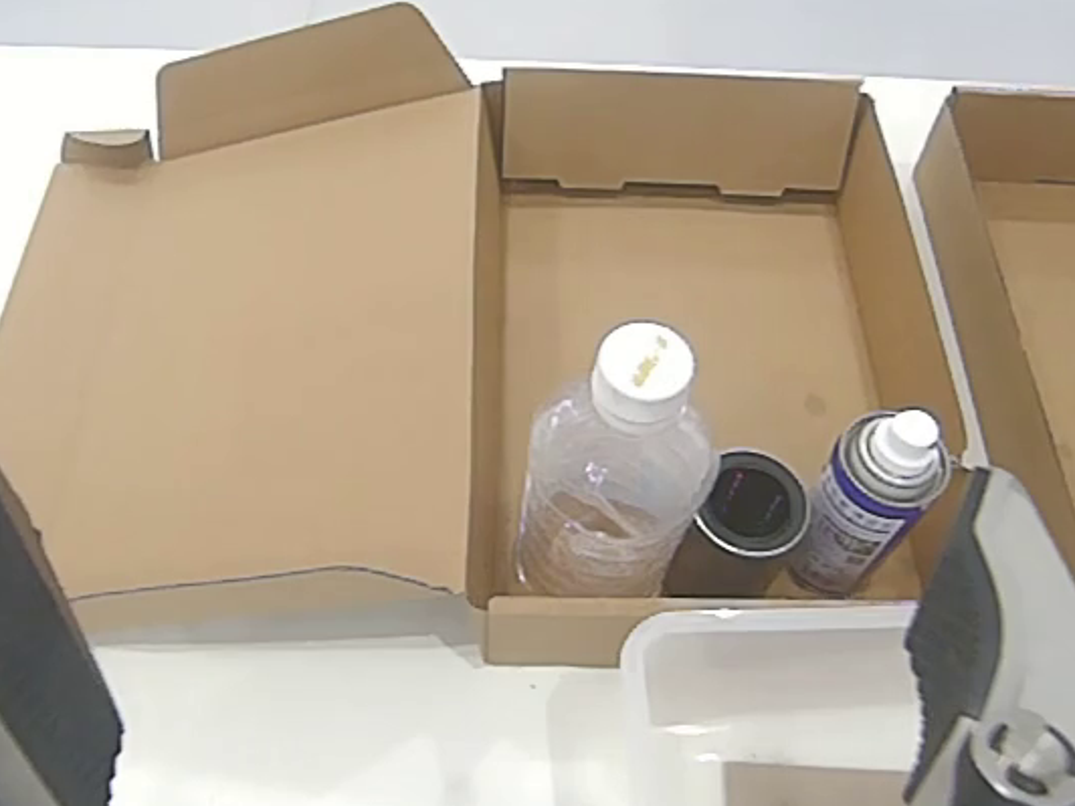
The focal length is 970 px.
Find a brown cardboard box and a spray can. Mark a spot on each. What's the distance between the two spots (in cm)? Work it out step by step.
Brown cardboard box: pixel (277, 356), depth ≈ 47.4 cm
Spray can: pixel (888, 467), depth ≈ 37.0 cm
Gap in the image plane ≈ 26.0 cm
Depth gap = 47.4 - 37.0 = 10.4 cm
Total distance = √(gap in the image plane² + depth gap²) = √(26.0² + 10.4²) = 28.0 cm
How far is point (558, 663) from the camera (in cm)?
42.7
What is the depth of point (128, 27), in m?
2.017
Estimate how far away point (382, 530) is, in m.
0.401
